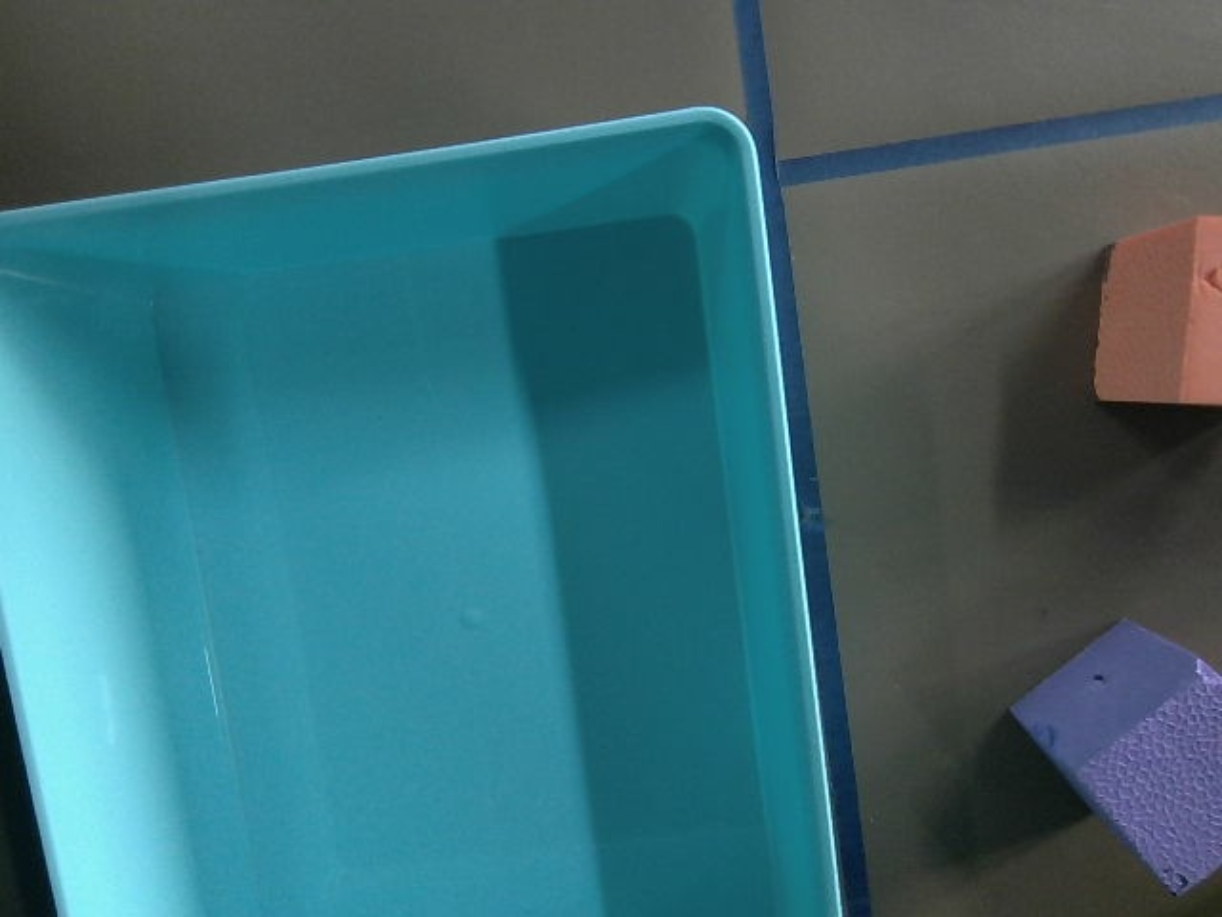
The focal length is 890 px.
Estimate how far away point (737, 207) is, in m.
0.263
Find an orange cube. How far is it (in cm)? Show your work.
Position in the image: (1159, 316)
Edge pixels: (1158, 230), (1158, 402)
Span in pixels = 402 - 230 = 172 px
Real span ≈ 6.1 cm
Distance from the camera = focal length · real span / span in pixels = 890 · 6.1 / 172 = 31.6 cm
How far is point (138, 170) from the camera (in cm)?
35.0
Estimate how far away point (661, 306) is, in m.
0.350
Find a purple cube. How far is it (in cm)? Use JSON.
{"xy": [1127, 717], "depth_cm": 31.3}
